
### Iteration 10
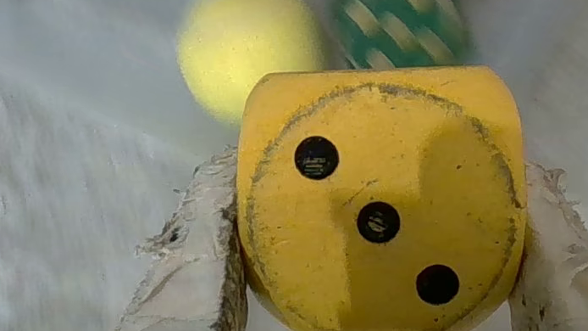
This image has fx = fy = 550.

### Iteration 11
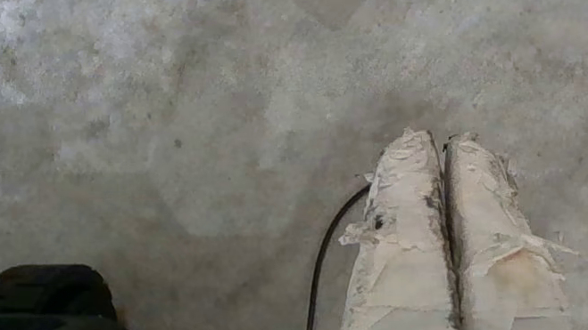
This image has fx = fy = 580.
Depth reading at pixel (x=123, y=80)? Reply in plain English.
I'd estimate 57.0 cm.

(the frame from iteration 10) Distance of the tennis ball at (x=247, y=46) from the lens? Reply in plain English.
22.2 cm from the camera.

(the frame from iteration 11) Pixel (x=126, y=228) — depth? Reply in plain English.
Approximately 57.9 cm.

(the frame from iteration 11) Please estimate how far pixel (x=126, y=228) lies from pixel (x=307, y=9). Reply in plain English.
Somewhere around 26.9 cm.

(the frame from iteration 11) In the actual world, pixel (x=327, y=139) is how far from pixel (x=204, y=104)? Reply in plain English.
About 11.9 cm.

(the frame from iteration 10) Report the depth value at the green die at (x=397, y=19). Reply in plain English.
About 20.6 cm.

